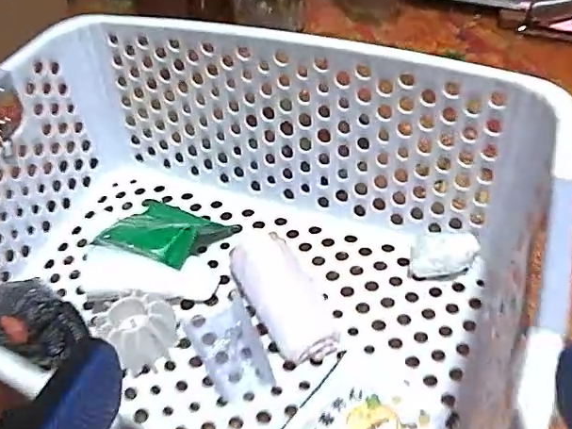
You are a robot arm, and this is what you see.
If a loop walks image rows from top to bottom, which of the black pouch or the yellow printed packet at 360,426 does it hit last?
Options: the black pouch | the yellow printed packet
the yellow printed packet
To crop the black pouch out of this picture while leaving the pink roll in, which edge, left or right, should the crop come from?
Options: right | left
left
With y measured upward from the image's bottom edge, which of the black pouch or the green packet at 155,238 comes first when sorting by y descending?
Options: the black pouch | the green packet
the green packet
Which side of the pink roll, right or left from the camera's view, can a gripper come in from sideways with no risk of bumping the green packet at 155,238?
Options: right | left
right
Were the photo reflected across its horizontal midline, where would the black pouch end up, left or right?
Options: left | right
left
Suppose the picture is shown in a mirror. Does the green packet at 155,238 then appear on the left?
Options: no | yes
no
